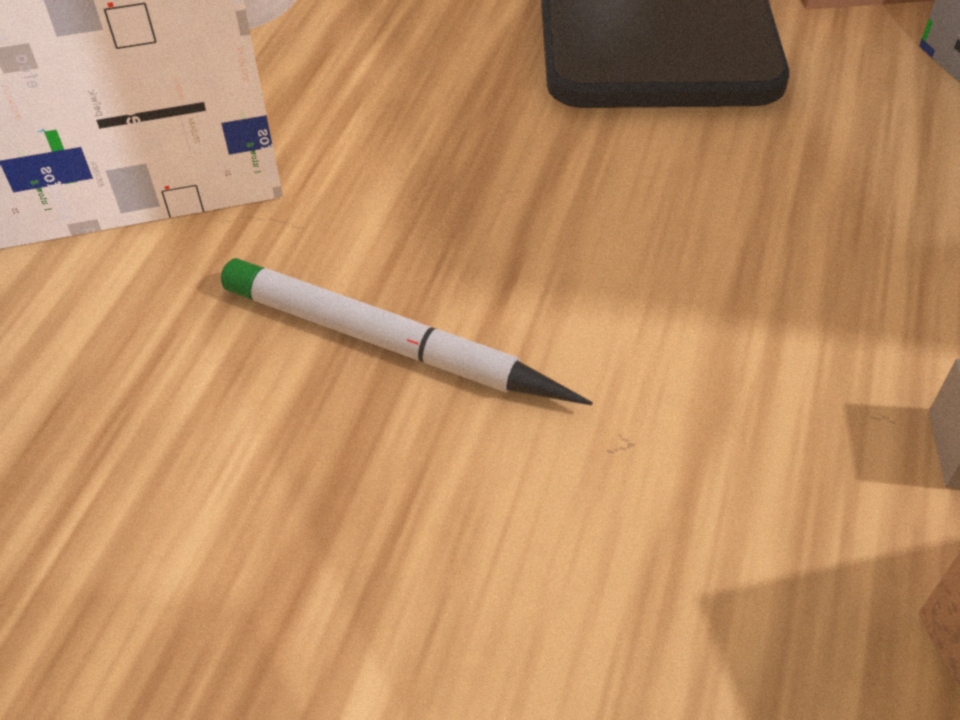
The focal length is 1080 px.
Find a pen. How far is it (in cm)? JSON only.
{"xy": [391, 331], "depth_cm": 24.4}
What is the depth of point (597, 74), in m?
0.302
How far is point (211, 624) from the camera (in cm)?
20.8
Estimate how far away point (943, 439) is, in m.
0.227
